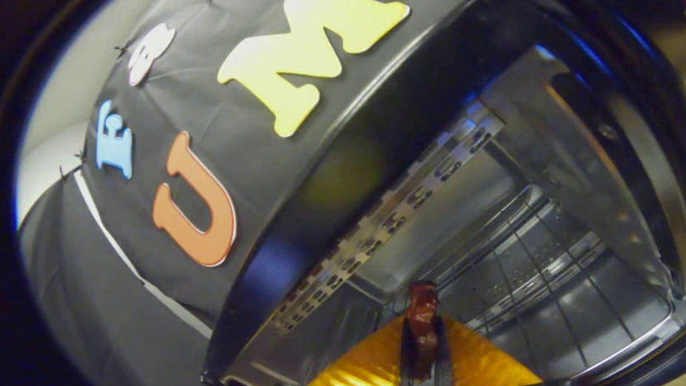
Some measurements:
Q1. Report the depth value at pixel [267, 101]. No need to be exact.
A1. 49 centimeters

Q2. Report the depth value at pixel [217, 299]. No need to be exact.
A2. 63 centimeters

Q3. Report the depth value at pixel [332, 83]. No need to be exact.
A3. 44 centimeters

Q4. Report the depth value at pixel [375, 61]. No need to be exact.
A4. 41 centimeters

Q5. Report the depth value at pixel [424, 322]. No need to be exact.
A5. 11 centimeters

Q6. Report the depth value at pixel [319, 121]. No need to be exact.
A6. 46 centimeters

